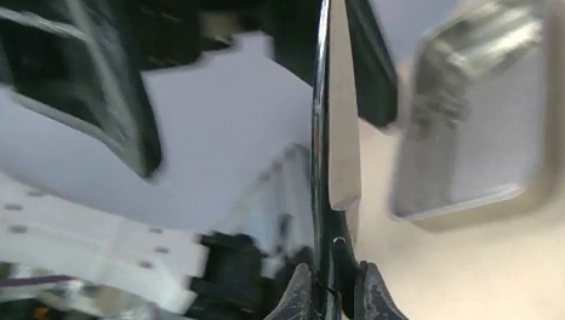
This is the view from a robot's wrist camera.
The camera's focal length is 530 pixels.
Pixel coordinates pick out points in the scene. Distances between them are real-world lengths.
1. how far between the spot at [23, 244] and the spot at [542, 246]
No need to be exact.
41 cm
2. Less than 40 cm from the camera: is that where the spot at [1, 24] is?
yes
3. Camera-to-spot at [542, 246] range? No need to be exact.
38 cm
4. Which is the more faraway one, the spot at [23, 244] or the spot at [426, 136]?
the spot at [426, 136]
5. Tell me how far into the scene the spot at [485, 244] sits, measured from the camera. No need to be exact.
43 cm
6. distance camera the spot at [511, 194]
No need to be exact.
41 cm
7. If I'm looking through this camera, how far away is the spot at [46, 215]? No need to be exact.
46 cm
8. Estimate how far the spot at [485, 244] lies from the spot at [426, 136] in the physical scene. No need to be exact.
16 cm
